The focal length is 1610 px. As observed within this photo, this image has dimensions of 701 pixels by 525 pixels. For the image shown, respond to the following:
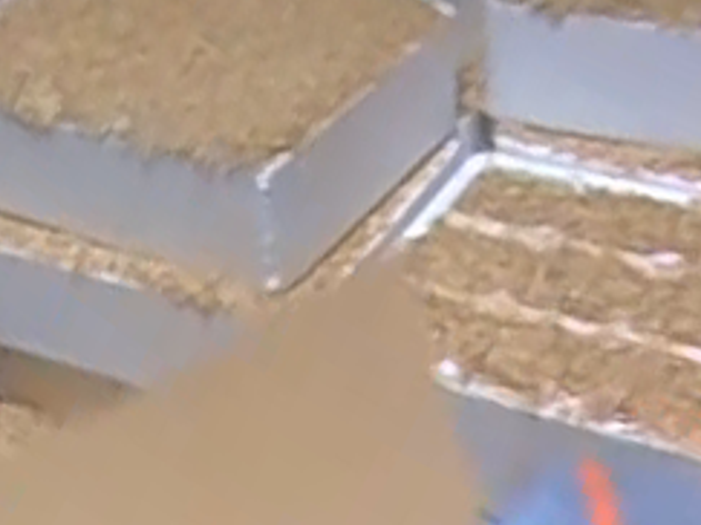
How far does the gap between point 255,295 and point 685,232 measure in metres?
0.211

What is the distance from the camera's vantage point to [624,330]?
724mm

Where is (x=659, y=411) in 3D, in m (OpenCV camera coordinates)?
(0.126, 0.061, 0.679)

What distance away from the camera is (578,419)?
2.219 ft

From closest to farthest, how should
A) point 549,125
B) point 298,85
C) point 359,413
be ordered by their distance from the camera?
1. point 359,413
2. point 298,85
3. point 549,125

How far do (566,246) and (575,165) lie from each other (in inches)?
2.95

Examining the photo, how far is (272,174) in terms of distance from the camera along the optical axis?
71.9 cm

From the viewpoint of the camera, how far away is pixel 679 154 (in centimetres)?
83.1

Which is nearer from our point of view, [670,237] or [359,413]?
[359,413]

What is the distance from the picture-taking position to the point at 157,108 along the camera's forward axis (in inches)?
29.65

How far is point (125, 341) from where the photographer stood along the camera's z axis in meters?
0.796

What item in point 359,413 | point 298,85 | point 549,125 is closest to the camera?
point 359,413

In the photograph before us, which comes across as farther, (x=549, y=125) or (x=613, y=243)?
(x=549, y=125)

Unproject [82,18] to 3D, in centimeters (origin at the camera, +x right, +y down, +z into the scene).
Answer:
(-14.2, -13.0, 84.7)

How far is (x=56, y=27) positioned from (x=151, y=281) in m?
0.159

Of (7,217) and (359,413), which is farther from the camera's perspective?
(7,217)

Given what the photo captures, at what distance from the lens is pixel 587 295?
74.0 cm

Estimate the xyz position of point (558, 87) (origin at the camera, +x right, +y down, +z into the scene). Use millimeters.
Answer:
(107, -90, 857)

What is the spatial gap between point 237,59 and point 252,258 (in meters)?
0.108

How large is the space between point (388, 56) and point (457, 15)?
0.057 metres

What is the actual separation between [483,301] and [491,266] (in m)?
0.026

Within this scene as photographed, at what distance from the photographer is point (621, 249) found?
782 millimetres

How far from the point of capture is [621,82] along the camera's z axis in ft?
2.759
